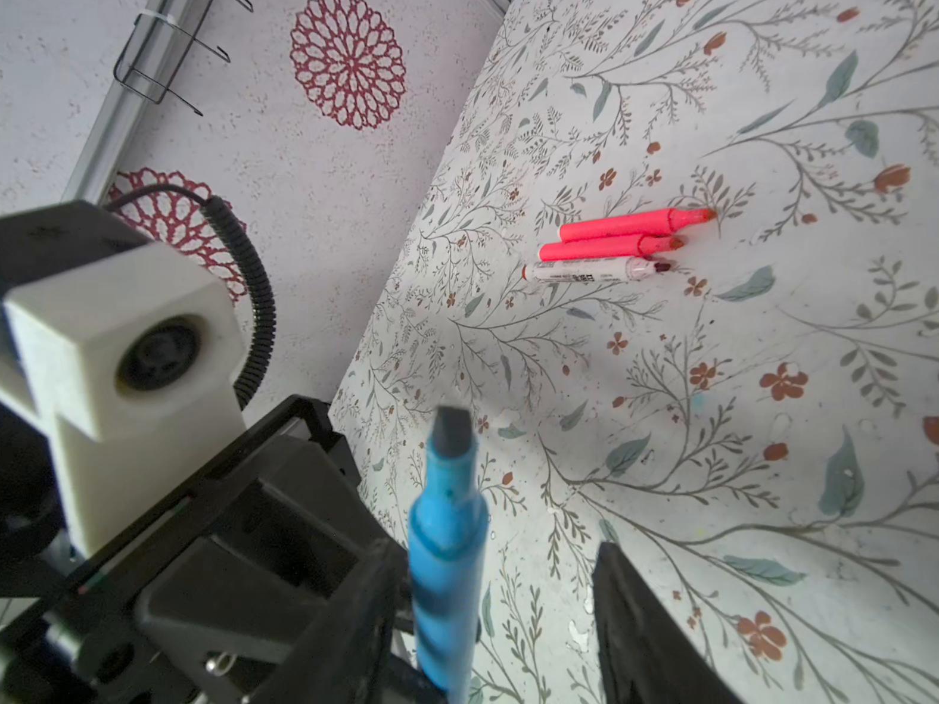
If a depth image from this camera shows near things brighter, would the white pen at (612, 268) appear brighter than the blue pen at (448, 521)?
no

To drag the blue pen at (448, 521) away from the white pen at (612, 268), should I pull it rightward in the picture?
no

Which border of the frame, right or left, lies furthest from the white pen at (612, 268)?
left

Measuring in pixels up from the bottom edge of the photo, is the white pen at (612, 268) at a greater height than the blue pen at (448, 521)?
yes

